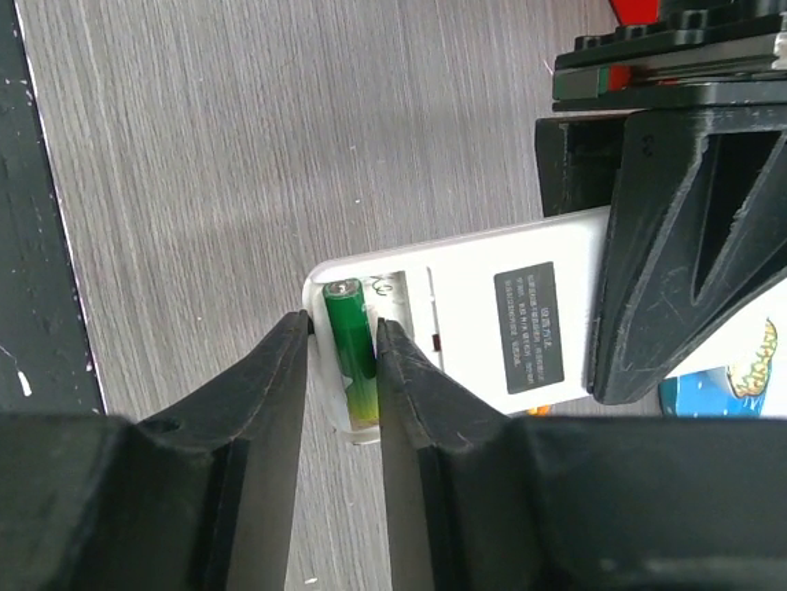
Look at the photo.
Compared with the fingertips, the thin green battery at pixel (342,296) sits off to the side by 0.1 centimeters right.
